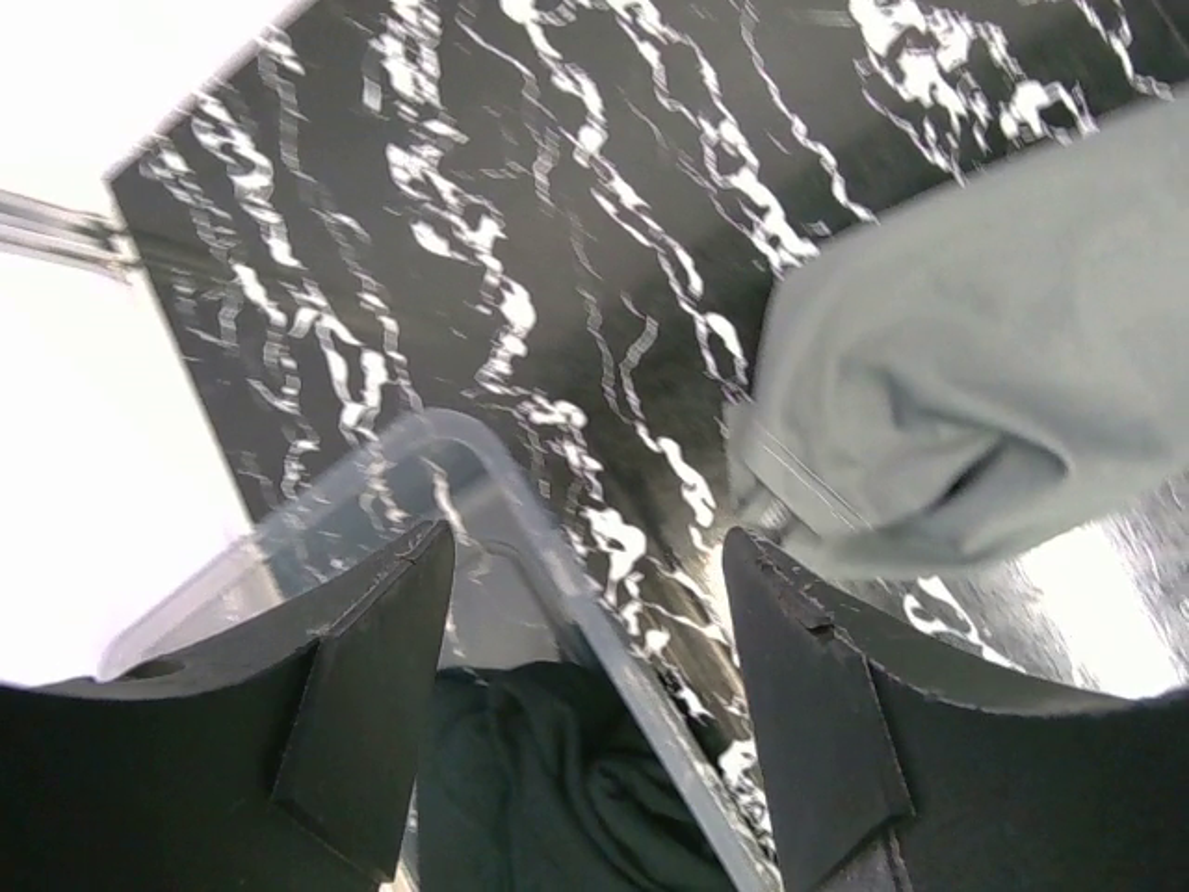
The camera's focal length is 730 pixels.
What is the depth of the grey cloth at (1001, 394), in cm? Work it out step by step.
Actual size: about 17.6 cm
Endpoints: (918, 199), (1060, 531)
Apparent size = sqrt((1060 - 918)^2 + (531 - 199)^2) = 361 px
Depth = focal length * actual size / apparent size = 730 * 17.6 / 361 = 35.6 cm
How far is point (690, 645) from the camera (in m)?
0.409
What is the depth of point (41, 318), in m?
0.503
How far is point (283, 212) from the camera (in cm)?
48.9
